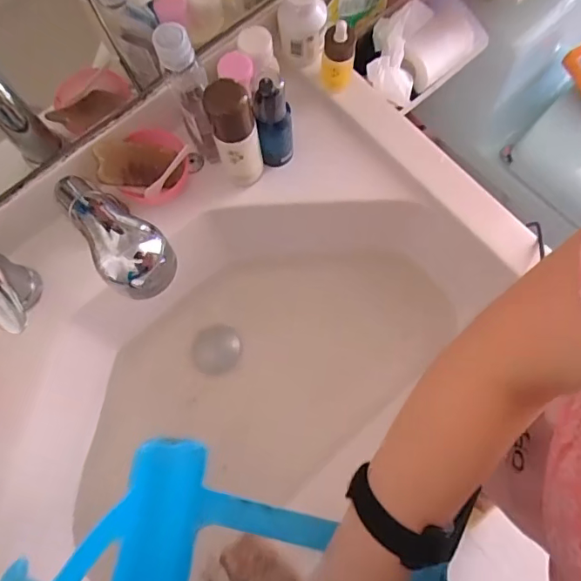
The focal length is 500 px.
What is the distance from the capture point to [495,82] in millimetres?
873

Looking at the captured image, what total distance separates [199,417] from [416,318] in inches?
12.01

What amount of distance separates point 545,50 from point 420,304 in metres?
0.641

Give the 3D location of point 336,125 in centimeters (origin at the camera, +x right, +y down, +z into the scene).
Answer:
(5.4, -19.4, 57.7)

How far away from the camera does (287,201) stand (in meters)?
0.567

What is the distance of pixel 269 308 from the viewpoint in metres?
0.659

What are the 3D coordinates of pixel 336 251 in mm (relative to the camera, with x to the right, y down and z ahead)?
(58, -49, 621)

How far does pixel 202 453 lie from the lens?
1.538 feet

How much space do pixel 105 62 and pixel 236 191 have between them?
21.2cm

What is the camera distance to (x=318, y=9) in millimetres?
522

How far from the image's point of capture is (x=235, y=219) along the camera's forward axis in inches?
22.85

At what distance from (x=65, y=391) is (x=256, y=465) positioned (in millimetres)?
249

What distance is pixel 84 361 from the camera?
0.610 metres

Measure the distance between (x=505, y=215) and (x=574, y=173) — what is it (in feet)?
1.838

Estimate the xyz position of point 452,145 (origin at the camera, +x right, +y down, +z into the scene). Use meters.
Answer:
(0.320, -0.287, 0.967)

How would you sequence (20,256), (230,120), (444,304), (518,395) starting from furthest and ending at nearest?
(444,304)
(20,256)
(230,120)
(518,395)

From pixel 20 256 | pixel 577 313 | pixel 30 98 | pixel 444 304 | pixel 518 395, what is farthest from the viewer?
pixel 30 98

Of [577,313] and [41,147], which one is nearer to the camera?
[577,313]

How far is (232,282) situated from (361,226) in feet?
0.605

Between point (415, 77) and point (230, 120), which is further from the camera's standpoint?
point (415, 77)

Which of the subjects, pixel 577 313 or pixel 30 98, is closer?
pixel 577 313

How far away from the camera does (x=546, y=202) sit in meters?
0.998

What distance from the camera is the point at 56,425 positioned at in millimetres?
612
